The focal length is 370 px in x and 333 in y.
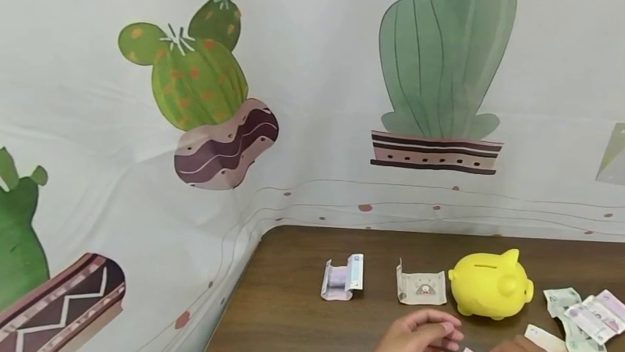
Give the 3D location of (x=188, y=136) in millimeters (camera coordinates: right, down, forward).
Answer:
(-147, -53, 501)

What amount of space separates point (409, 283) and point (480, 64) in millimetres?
399

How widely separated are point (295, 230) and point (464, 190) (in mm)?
348

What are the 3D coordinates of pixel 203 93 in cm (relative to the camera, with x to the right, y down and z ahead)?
(-12.1, -10.6, 47.1)

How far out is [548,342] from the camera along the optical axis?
469mm

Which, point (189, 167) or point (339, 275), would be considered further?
point (339, 275)

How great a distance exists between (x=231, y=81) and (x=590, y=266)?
65.3cm

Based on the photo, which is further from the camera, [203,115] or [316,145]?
[316,145]

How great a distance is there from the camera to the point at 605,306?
47.9 centimetres

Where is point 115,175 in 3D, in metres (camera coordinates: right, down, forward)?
(-0.204, 0.000, 0.451)

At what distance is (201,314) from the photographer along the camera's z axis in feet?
1.912

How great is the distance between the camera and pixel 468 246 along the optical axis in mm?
650

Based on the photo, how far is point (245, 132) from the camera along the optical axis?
554mm

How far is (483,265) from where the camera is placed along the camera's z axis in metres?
0.499

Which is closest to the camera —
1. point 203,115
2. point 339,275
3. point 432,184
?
point 203,115

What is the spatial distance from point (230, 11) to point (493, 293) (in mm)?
504

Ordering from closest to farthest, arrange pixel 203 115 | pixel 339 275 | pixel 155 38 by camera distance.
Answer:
pixel 155 38 → pixel 203 115 → pixel 339 275

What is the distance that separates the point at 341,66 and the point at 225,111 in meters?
0.155

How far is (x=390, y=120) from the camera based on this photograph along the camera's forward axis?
1.674 ft

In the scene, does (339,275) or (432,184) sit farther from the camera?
(339,275)

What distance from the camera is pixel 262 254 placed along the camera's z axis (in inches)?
28.68

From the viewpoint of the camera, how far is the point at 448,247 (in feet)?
2.144

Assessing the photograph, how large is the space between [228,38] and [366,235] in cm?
44.6
